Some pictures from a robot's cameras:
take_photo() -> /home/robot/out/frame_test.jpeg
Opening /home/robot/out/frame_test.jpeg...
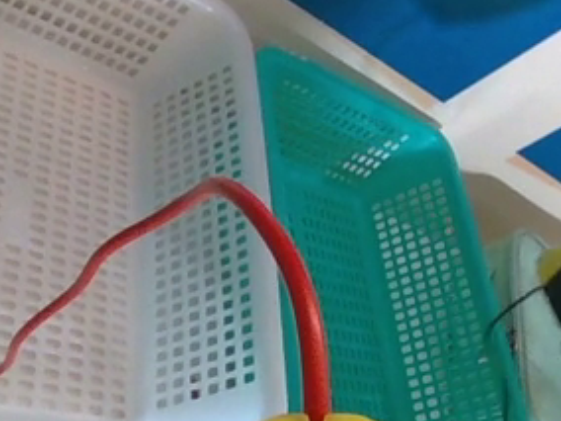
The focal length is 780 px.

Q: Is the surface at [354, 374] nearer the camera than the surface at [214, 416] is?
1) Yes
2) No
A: 2
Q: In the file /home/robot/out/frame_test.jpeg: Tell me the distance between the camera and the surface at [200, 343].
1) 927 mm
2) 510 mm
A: 2
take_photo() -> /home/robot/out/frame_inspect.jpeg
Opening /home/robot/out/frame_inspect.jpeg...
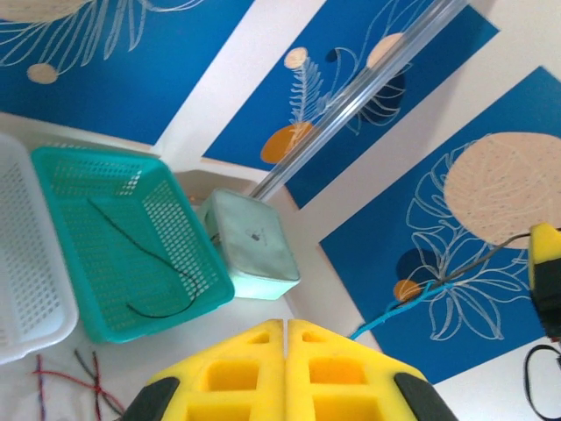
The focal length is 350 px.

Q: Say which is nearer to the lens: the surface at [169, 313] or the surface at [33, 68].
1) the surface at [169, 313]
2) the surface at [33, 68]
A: 2
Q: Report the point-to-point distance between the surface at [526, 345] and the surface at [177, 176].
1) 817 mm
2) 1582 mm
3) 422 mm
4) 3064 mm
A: 1
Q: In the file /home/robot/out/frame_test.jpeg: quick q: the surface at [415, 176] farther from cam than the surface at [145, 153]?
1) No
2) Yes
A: 2
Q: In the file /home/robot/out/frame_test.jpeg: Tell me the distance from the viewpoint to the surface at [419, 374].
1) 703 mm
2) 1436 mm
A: 1
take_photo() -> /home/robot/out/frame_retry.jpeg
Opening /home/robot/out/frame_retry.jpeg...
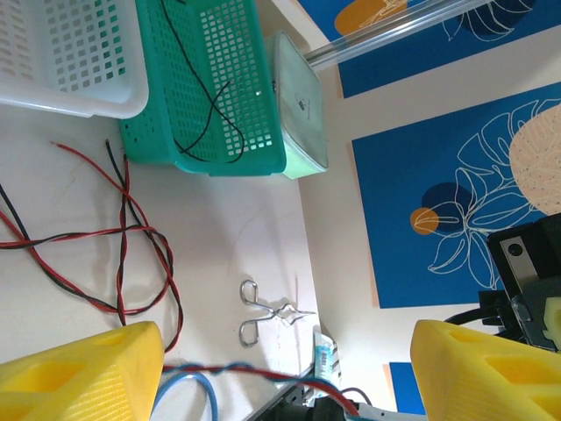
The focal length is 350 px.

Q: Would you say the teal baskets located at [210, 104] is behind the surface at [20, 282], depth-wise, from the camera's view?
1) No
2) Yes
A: 2
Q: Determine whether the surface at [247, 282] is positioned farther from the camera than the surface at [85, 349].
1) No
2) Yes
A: 2
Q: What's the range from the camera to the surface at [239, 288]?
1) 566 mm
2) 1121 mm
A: 1
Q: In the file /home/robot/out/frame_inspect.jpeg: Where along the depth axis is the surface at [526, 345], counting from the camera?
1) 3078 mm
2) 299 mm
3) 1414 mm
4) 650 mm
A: 4
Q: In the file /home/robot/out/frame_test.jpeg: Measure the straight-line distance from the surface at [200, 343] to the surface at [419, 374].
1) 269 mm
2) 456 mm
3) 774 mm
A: 1
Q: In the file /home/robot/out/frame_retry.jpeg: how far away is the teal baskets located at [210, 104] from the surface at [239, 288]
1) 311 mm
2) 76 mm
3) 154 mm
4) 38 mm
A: 1
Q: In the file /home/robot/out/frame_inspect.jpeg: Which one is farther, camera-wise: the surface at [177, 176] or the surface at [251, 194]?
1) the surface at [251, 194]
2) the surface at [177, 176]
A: 1
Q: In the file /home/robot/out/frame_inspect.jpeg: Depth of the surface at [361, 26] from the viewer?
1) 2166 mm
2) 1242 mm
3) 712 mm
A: 3
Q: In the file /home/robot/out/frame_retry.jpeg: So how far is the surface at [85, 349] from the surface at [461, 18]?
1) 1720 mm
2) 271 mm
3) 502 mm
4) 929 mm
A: 4
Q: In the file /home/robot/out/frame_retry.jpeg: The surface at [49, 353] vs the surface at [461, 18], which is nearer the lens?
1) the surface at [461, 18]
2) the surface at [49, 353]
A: 2
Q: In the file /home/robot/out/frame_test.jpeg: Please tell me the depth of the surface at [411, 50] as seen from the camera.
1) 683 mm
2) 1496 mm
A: 1
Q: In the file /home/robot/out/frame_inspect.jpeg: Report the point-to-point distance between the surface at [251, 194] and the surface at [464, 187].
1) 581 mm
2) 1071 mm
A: 1
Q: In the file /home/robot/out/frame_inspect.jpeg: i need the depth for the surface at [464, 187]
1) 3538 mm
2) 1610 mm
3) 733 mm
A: 3
